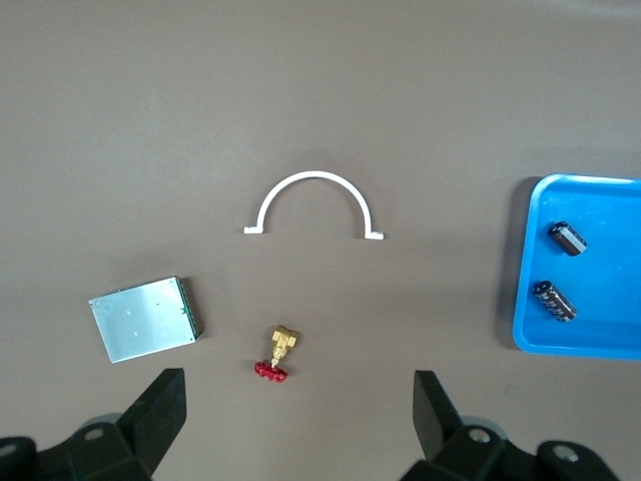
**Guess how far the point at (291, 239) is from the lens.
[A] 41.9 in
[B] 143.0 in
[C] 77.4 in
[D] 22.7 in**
D

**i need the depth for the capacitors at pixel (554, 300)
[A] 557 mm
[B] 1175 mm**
A

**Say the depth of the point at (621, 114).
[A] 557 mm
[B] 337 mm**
A

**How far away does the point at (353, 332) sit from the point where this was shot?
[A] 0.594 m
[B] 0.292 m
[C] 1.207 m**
A

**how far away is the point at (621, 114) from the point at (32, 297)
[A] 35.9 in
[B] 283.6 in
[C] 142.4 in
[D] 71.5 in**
A

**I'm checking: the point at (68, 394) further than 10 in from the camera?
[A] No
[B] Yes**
B

